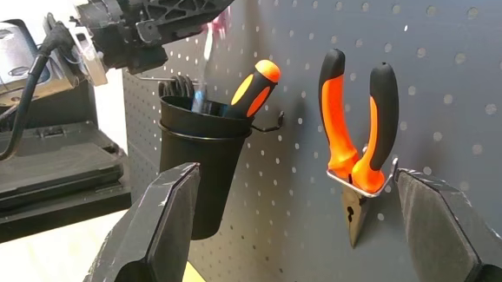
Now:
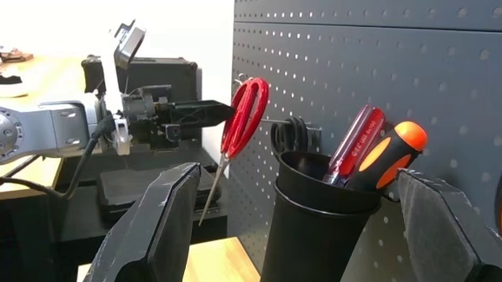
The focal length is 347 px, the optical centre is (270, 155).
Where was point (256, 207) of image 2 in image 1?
[157, 171]
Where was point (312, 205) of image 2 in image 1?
[194, 134]
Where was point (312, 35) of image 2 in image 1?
out of view
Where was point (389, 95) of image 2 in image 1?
[257, 45]
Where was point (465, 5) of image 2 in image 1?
out of view
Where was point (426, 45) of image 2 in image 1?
[279, 1]
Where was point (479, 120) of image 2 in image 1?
[318, 57]
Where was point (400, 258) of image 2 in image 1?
[277, 181]
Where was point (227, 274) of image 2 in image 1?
hidden
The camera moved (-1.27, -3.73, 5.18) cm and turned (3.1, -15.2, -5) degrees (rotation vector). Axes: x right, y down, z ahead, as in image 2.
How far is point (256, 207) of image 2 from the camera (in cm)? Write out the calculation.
In image 1: (157, 171)
Lens distortion: small
With the camera's turn undone = (157, 171) rotated by (-3.1, 15.2, 5) degrees = (251, 183)
Shift in y = 183 - 207 = -24 px
Pixels from centre = 183 - 155 = 28 px
Depth = (focal length * move down - pixels from centre * move ahead) / shift = (347 * (-3.73) - 28 * 5.18) / (-24) = (-1294.31 - 145.04) / (-24) = -1439.35 / (-24) = 60.0 cm
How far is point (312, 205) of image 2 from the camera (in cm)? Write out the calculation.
In image 1: (194, 134)
Lens distortion: small
With the camera's turn undone = (194, 134) rotated by (-3.1, 15.2, 5) degrees = (288, 151)
Shift in y = 151 - 205 = -54 px
Pixels from centre = 151 - 155 = -4 px
Depth = (focal length * move down - pixels from centre * move ahead) / shift = (347 * (-3.73) - (-4) * 5.18) / (-54) = (-1294.31 - (-20.72)) / (-54) = -1273.59 / (-54) = 23.6 cm
